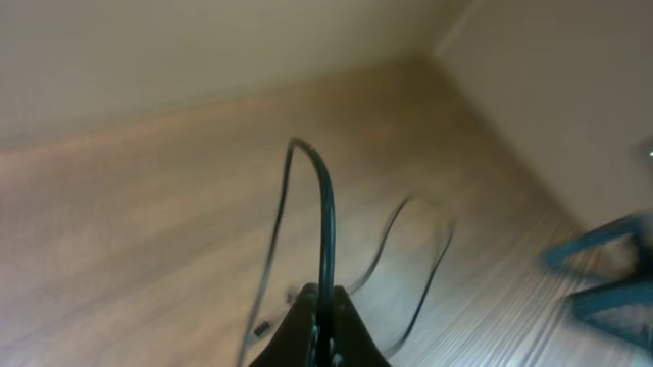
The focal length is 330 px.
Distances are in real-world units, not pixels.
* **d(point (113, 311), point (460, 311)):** 490 millimeters
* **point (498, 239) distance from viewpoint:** 653 millimeters
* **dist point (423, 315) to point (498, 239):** 258 millimeters
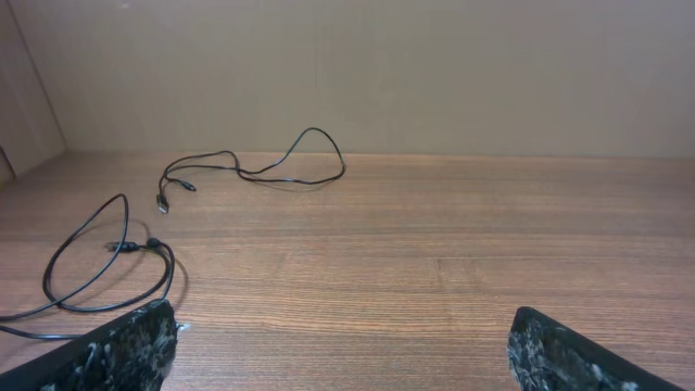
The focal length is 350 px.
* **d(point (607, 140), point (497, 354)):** 506 millimeters
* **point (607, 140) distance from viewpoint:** 597 millimeters
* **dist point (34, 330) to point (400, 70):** 537 millimeters
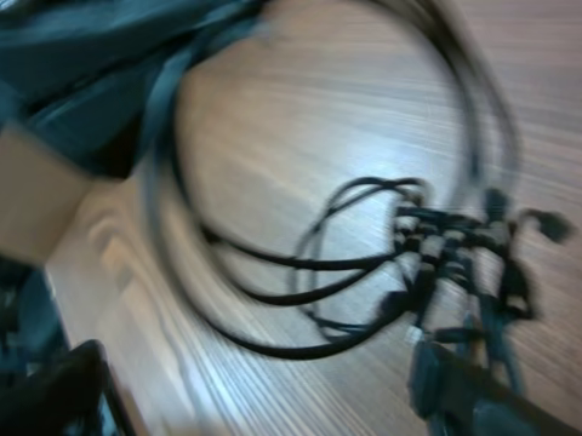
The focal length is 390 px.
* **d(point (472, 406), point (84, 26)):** 118 millimeters
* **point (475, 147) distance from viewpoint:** 349 millimeters
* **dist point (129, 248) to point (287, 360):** 371 millimeters
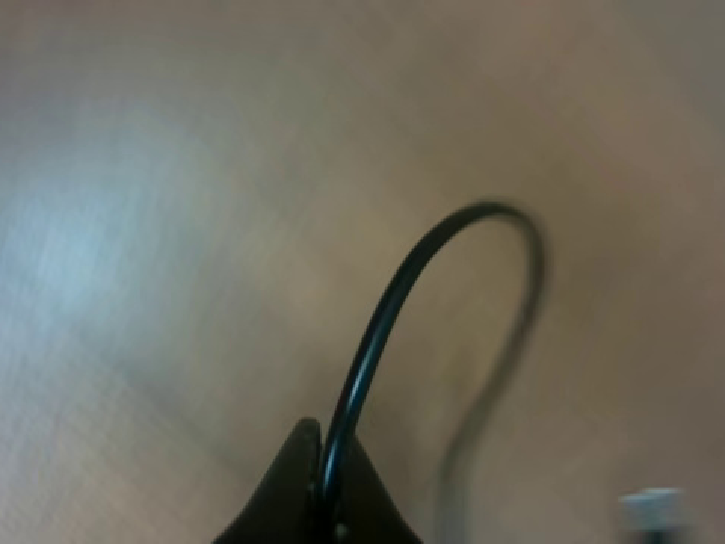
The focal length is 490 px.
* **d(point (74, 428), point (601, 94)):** 249 millimeters
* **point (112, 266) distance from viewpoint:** 151 millimeters
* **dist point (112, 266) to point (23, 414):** 50 millimeters
